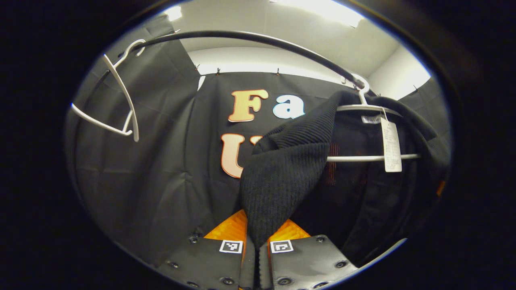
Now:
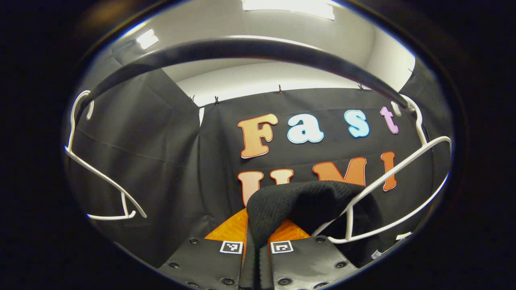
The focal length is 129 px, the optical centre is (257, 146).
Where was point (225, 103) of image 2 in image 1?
[225, 75]
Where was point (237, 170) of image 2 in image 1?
[222, 130]
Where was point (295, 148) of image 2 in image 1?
[277, 121]
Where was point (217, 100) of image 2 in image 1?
[218, 71]
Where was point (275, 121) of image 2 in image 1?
[265, 96]
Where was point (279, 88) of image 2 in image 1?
[277, 71]
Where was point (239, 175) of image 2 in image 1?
[223, 136]
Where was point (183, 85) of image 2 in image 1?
[193, 55]
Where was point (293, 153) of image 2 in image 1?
[274, 125]
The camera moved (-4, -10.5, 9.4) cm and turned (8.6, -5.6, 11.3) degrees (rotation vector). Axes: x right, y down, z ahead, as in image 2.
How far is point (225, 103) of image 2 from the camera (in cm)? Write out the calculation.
In image 1: (225, 75)
Lens distortion: too large to triangulate
Depth by eye ≈ 94.1 cm
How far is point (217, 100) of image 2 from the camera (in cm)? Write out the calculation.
In image 1: (218, 71)
Lens distortion: too large to triangulate
Depth by eye ≈ 97.4 cm
